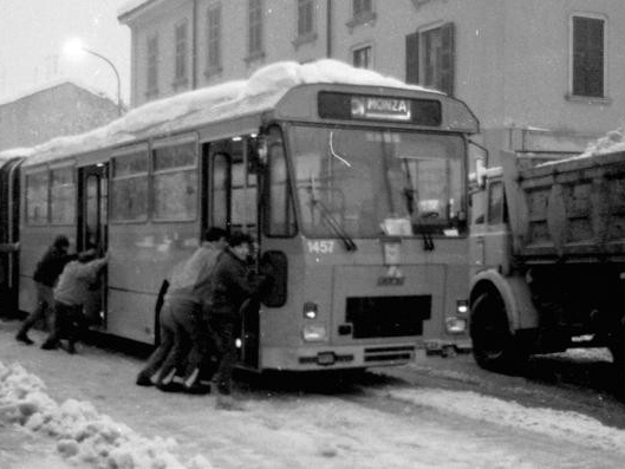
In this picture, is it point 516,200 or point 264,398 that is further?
point 516,200

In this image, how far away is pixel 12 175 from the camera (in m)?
18.5

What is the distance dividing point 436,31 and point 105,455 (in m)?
20.5

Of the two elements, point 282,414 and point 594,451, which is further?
point 282,414

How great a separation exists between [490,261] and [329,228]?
3.80 metres

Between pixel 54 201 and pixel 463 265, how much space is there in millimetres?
7532

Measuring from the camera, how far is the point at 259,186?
10.4 m

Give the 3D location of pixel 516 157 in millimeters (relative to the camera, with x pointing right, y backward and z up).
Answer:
(2376, -12845, 897)

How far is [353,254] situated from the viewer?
10.4m

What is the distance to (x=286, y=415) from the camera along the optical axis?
9.62 meters

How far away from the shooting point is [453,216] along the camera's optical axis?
36.3 ft

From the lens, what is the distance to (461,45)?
25.4 meters

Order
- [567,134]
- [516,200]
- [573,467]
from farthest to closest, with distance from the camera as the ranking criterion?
[567,134], [516,200], [573,467]

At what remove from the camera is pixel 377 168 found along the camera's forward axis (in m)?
10.6

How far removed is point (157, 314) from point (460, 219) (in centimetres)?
369

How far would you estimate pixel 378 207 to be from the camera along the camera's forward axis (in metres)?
10.6

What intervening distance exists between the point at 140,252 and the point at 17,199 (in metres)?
6.28

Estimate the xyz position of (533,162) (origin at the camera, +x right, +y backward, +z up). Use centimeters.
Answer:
(259, -1296, 85)

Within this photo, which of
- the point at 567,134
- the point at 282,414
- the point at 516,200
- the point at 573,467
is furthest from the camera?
the point at 567,134

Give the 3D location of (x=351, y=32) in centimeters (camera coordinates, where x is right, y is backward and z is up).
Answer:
(106, -2965, 553)

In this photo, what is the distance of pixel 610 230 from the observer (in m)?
11.0

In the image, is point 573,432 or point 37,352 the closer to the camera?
point 573,432

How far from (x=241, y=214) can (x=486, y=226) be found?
406cm
